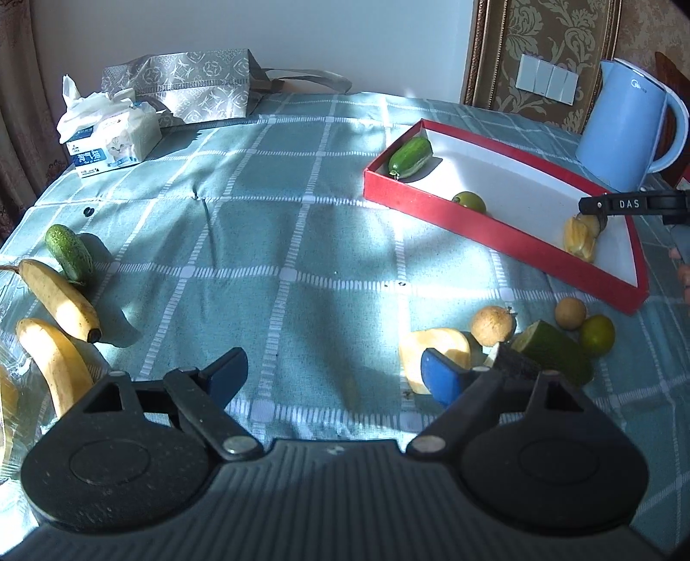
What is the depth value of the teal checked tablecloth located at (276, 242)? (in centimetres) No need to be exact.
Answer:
approx. 27 centimetres
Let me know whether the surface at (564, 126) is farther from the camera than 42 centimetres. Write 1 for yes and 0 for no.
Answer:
1
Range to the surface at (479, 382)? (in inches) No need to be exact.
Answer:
approx. 3 inches
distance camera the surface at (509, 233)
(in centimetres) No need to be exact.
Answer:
approx. 25 centimetres
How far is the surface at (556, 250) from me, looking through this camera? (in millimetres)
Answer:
approx. 228 millimetres
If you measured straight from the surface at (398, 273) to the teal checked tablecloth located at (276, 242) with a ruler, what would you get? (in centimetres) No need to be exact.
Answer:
approx. 10 centimetres
